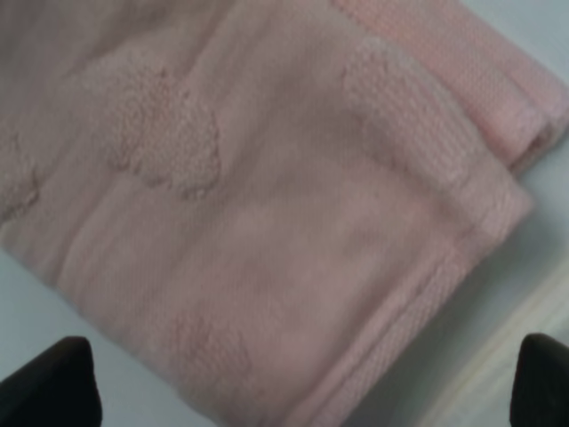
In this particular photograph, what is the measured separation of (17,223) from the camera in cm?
17.2

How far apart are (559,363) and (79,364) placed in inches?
3.68

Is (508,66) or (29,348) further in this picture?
(29,348)

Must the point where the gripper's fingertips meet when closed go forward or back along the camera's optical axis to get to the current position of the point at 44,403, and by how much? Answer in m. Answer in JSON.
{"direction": "back", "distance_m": 0.023}

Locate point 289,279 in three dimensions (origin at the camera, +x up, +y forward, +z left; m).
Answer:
(-0.018, 0.154, -0.002)

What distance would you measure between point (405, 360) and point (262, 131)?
0.08 m

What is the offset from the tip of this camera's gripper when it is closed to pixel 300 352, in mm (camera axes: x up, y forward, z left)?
(-8, 32, 0)

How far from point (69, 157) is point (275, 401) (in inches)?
3.75

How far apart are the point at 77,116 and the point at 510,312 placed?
0.14m

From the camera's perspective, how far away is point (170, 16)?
15.3 centimetres

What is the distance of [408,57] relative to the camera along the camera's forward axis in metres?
0.14

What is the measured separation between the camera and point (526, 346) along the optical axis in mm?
112

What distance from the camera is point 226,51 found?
15.1 centimetres

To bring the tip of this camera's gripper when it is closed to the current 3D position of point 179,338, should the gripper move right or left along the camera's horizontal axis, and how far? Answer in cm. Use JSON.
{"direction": "left", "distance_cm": 3.6}

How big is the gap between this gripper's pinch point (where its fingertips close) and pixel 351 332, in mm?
32

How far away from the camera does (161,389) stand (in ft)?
0.57

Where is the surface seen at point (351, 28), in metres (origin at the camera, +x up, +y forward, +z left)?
(0.050, 0.144, -0.018)

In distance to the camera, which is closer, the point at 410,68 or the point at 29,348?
the point at 410,68

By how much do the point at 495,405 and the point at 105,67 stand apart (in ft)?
0.48

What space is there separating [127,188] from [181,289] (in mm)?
35

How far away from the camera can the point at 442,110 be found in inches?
5.61

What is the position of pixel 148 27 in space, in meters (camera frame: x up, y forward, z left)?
(0.054, 0.154, 0.038)

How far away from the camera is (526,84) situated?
0.14 m

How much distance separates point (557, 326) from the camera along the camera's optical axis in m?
0.15
